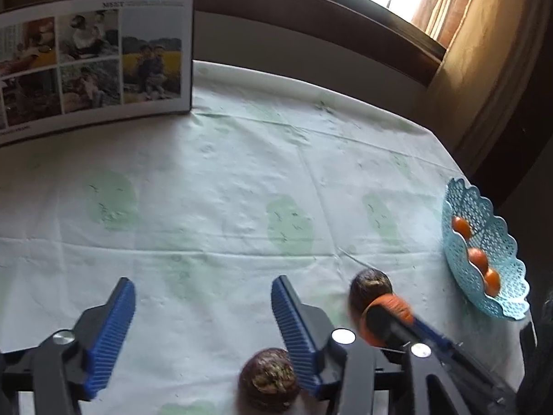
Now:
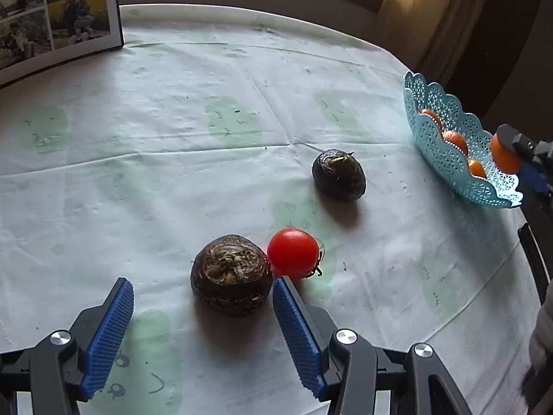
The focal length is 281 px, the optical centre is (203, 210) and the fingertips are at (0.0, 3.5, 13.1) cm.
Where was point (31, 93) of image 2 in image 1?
[96, 149]
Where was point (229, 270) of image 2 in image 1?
[272, 382]
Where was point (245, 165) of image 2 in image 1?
[294, 276]
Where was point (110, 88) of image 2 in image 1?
[178, 166]
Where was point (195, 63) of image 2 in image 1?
[259, 148]
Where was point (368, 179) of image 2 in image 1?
[394, 294]
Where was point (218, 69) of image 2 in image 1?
[281, 158]
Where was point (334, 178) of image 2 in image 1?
[367, 300]
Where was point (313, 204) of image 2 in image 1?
[344, 319]
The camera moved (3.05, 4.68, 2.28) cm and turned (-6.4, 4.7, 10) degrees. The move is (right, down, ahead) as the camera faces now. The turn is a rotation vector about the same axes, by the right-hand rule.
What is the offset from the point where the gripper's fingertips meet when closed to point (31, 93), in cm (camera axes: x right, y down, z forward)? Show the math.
Match in image 1: (96, 149)
Lens distortion: too large to triangulate
Depth by eye ≈ 21.6 cm
Right of the camera ≈ -16.5 cm
Down from the camera ≈ -11.2 cm
Offset = (right, down, depth) − fingertips = (-16.5, -11.2, 21.6) − (0.0, 3.5, 13.1) = (-16.5, -14.7, 8.5) cm
Between the fingers? no
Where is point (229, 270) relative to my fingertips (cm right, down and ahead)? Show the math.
Match in image 1: (272, 382)
Lens distortion: too large to triangulate
Depth by eye ≈ 12.0 cm
Right of the camera = (x − centre x) × depth ÷ focal length = (229 − 203) × 12.0 ÷ 281 = 1.1 cm
Down from the camera = (y − centre y) × depth ÷ focal length = (270 − 210) × 12.0 ÷ 281 = 2.6 cm
Offset = (right, down, depth) − fingertips = (1.1, 2.6, 12.0) − (0.0, 3.5, 13.1) = (1.1, -0.9, -1.1) cm
Between the fingers? maybe
